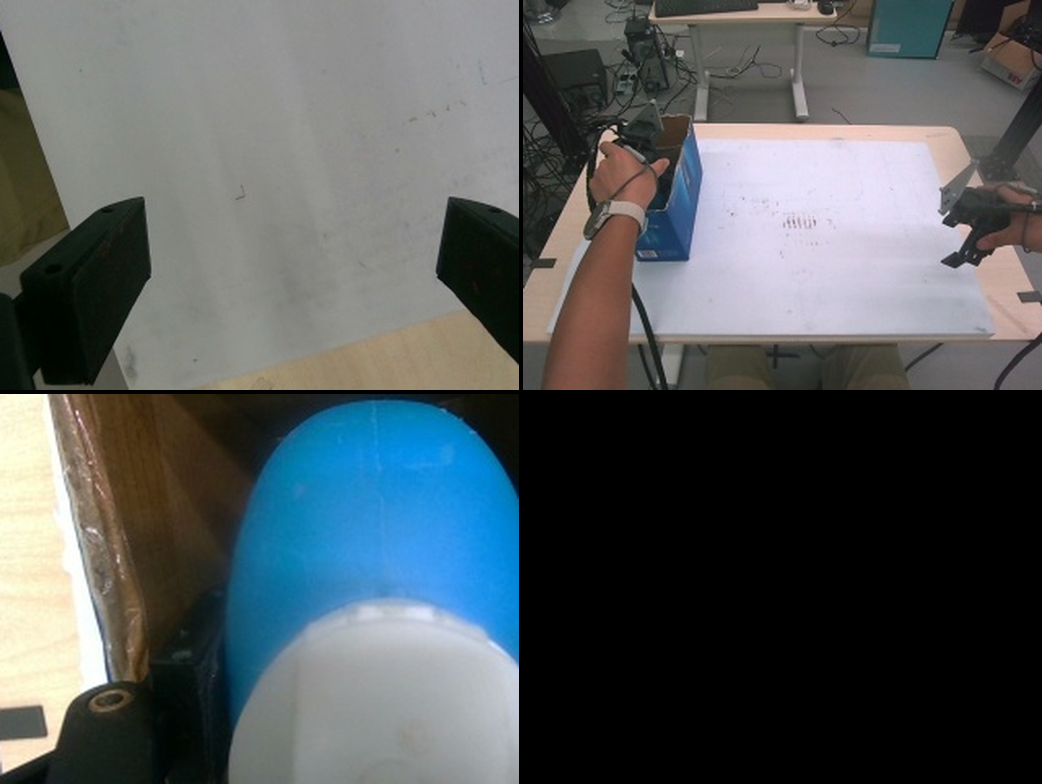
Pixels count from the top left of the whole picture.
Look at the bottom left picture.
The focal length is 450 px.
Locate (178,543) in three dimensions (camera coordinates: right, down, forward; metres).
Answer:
(-0.015, -0.009, 0.090)

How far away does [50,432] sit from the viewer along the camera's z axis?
0.928 feet

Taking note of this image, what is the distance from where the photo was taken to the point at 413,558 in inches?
2.68

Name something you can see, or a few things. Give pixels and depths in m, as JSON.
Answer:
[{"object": "blue bottle", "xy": [388, 543], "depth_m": 0.069}, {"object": "white cap", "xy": [398, 717], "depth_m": 0.053}]

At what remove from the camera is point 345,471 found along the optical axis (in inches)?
2.96

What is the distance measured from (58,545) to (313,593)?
10.16 inches

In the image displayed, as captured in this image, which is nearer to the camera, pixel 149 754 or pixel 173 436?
pixel 149 754

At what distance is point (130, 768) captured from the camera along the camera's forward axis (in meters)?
0.06

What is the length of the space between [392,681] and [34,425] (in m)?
0.30

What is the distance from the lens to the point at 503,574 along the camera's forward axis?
0.227ft

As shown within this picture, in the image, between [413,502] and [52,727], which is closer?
[413,502]

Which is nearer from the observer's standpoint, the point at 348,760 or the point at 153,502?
the point at 348,760

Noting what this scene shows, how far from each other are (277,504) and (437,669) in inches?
1.60

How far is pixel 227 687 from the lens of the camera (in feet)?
0.27

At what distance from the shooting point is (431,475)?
0.07 meters

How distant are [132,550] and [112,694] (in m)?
0.02

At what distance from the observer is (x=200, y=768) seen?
0.08 meters

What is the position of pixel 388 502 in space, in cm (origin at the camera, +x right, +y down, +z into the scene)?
(2.1, -1.4, 7.1)
